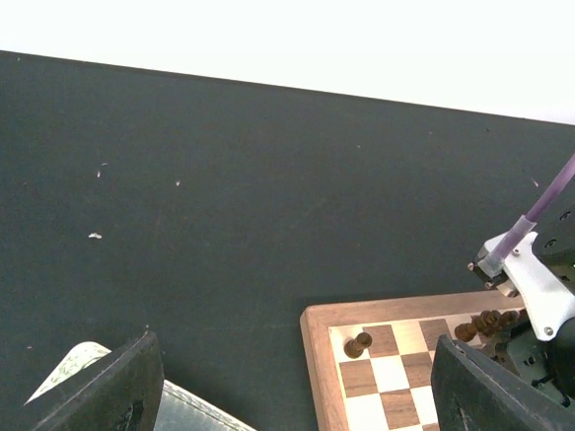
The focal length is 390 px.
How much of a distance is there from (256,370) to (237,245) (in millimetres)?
131

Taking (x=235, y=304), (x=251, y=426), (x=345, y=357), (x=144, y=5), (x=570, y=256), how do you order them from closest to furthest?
(x=570, y=256), (x=251, y=426), (x=345, y=357), (x=235, y=304), (x=144, y=5)

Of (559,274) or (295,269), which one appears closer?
(559,274)

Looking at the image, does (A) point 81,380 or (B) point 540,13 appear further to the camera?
(B) point 540,13

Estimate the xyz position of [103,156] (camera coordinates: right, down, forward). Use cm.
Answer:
(-21.3, -6.8, 45.0)

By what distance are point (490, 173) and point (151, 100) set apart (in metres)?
0.493

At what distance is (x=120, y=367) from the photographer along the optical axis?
0.244 feet

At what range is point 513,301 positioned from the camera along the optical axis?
41.2cm

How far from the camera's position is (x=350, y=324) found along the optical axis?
36.1 cm

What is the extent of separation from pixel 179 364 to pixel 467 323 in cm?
27.3

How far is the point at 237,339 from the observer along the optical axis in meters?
0.357

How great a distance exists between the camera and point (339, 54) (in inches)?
22.61

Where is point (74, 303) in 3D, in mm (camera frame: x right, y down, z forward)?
(-193, 80, 349)

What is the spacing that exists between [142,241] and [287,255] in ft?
0.496

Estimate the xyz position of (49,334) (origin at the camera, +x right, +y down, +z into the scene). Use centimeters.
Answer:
(-20.5, 10.3, 33.1)

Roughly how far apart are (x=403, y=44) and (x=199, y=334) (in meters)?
0.489

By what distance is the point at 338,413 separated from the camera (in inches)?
12.32

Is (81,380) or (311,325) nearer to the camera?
(81,380)

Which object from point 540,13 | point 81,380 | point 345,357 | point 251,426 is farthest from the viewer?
point 540,13

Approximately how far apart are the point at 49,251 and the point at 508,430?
0.411 m

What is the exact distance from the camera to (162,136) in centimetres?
48.5

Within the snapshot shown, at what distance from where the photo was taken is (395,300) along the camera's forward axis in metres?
0.385

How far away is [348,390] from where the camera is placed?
0.326 meters
